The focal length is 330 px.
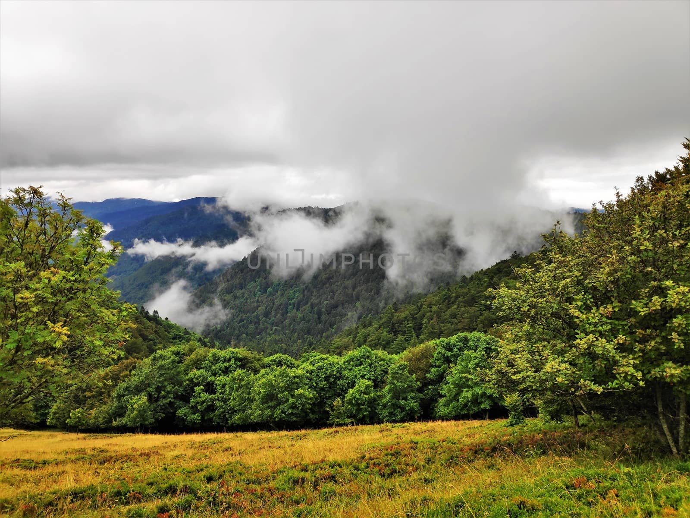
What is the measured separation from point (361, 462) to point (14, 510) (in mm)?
13191

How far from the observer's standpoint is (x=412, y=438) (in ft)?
73.2

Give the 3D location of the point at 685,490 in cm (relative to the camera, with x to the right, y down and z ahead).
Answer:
(803, 545, 771)

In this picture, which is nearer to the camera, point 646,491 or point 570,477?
point 646,491

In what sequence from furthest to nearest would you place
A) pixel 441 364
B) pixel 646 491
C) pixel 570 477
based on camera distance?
pixel 441 364
pixel 570 477
pixel 646 491

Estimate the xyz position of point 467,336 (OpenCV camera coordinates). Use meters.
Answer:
(22.17, 13.96, 59.31)

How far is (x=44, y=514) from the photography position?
36.6ft

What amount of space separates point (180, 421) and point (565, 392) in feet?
186

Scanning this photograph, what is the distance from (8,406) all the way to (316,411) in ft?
143

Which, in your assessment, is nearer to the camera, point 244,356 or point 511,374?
point 511,374

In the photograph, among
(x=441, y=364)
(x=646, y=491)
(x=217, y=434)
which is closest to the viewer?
(x=646, y=491)

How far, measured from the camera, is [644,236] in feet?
36.5

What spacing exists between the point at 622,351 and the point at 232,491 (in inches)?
604

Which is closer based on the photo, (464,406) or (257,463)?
(257,463)

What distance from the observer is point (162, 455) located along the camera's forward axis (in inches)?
837

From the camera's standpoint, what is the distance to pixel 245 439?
3027cm

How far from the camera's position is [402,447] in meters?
18.6

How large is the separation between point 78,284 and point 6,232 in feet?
9.52

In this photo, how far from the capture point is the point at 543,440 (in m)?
15.6

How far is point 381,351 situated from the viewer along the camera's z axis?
69750 millimetres

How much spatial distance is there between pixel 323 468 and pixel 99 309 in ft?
39.0

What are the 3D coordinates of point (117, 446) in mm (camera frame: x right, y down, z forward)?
(-18503, 15305, 26656)

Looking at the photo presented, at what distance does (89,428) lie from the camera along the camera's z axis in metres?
54.2
